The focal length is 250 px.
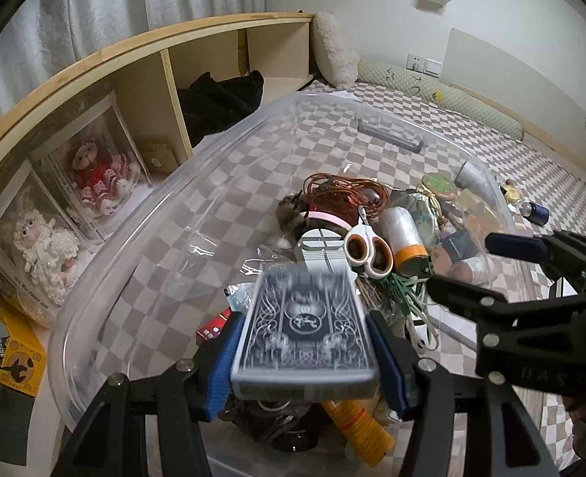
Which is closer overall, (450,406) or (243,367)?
(450,406)

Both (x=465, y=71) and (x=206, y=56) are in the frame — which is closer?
(x=206, y=56)

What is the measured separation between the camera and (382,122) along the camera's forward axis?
0.28 metres

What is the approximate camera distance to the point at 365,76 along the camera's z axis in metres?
0.91

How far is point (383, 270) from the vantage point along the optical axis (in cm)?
25.6

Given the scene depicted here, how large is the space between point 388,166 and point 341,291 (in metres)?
0.25

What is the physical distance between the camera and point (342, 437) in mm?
205

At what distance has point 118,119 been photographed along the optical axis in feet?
0.95

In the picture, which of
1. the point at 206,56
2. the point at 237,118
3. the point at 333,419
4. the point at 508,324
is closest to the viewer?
the point at 508,324

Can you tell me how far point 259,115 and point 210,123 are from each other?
36.1 centimetres

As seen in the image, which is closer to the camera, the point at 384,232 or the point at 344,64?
the point at 384,232

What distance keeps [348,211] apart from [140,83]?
37.7 cm

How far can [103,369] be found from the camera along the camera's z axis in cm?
23.5

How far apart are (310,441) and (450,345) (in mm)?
236

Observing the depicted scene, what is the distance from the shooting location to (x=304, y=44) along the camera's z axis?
2.367ft

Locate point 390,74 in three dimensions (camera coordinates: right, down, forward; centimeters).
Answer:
(42.0, -73.4, 86.8)

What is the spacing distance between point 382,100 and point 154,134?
2.665 feet

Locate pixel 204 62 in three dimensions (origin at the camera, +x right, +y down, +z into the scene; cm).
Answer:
(-28.7, -56.5, 61.6)

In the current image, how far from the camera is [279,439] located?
178 millimetres

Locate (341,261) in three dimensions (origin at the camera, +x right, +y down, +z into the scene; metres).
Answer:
(0.046, 0.022, 0.237)

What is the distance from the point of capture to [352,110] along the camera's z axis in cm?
28.0

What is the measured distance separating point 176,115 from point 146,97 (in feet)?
0.22

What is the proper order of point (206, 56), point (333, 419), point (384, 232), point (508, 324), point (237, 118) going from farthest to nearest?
point (206, 56), point (237, 118), point (384, 232), point (333, 419), point (508, 324)
